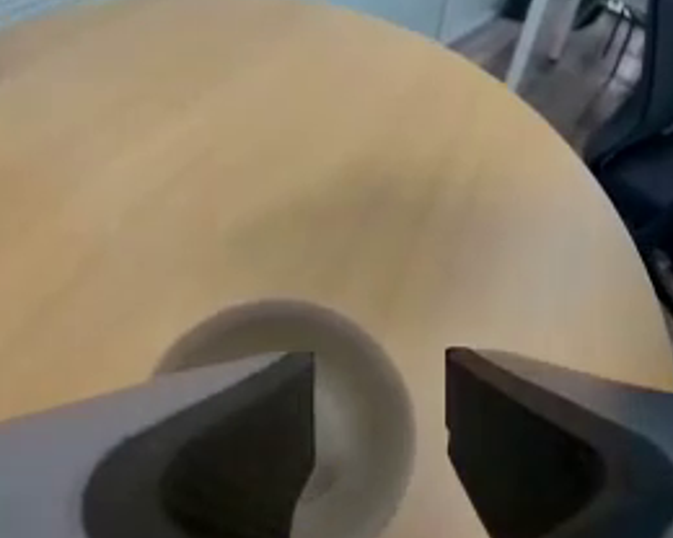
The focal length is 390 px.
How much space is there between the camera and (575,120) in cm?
161.0

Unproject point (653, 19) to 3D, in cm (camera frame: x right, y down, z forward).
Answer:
(62.7, -45.9, 51.4)

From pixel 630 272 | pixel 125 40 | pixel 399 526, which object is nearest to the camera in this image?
pixel 399 526

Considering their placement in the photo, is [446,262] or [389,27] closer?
[446,262]

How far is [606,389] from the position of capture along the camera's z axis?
6.6 cm

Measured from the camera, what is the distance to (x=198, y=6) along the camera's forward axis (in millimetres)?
502

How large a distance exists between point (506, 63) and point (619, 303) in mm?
2140

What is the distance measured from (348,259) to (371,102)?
0.20m

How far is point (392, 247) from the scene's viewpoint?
0.934 ft

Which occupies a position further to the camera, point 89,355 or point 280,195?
point 280,195

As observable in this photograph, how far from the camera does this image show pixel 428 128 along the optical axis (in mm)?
358

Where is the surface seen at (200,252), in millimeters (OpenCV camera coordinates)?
(-97, -10, 278)

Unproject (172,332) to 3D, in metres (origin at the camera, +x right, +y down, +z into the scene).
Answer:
(-0.103, 0.042, 0.248)

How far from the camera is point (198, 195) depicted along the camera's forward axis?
302mm

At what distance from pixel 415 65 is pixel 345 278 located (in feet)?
1.00

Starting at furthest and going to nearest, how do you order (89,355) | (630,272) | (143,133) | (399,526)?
(143,133), (630,272), (89,355), (399,526)

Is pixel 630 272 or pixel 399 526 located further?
pixel 630 272

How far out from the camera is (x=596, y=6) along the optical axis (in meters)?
1.60

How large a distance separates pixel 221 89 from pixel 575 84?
7.262 ft

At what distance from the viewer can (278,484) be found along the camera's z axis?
9.1cm

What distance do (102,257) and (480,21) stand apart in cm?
268.7

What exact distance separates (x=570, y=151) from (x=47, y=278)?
1.545ft

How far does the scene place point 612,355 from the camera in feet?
0.77
